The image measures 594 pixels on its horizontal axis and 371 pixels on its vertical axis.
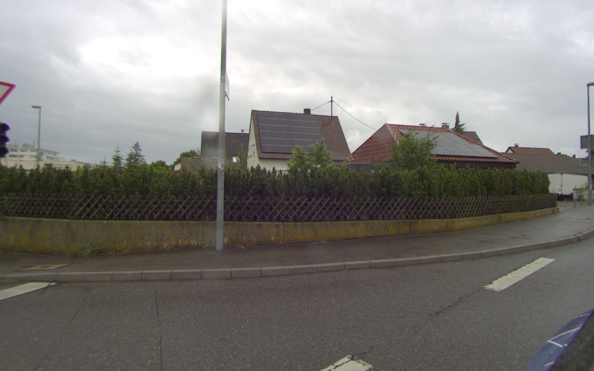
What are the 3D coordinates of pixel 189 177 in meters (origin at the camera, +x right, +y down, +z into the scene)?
(-2.73, -0.20, 8.43)

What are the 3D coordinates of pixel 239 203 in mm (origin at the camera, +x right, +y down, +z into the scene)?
(-1347, 411, 7859)

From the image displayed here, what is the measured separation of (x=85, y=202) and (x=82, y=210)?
0.60ft

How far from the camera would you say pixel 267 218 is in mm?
7980

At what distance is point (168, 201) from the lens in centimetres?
776

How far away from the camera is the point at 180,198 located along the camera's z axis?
25.4 feet

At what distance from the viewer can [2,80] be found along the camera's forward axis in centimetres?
791

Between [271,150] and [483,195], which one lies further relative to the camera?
[271,150]

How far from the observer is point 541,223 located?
10.8 m

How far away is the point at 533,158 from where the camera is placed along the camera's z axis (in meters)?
36.0

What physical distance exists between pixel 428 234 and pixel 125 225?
7.48 m

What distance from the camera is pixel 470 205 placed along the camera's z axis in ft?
32.7

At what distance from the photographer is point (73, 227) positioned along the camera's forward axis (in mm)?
7662

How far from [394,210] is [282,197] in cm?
309

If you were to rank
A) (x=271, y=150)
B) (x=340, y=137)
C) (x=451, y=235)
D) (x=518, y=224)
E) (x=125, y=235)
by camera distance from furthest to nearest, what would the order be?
(x=340, y=137), (x=271, y=150), (x=518, y=224), (x=451, y=235), (x=125, y=235)

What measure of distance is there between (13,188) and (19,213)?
2.20 feet

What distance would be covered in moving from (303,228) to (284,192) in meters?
0.97

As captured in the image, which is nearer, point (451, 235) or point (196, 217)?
point (196, 217)

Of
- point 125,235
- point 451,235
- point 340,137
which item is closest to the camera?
point 125,235

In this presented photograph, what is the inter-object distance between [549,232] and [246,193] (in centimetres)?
796

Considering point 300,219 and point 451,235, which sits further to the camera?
point 451,235

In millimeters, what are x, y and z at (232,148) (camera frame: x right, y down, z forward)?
(-9936, -5459, 51284)

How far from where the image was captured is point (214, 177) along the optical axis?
327 inches
